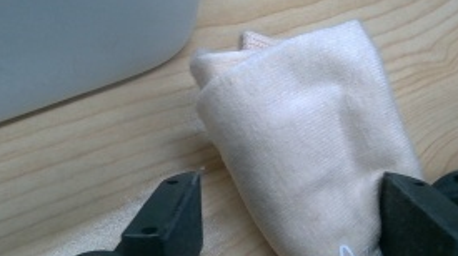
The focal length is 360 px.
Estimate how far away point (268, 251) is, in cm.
11.2
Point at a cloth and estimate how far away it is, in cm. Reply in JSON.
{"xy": [303, 130], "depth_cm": 9.6}
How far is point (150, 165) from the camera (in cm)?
11.7
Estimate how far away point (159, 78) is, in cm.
13.4
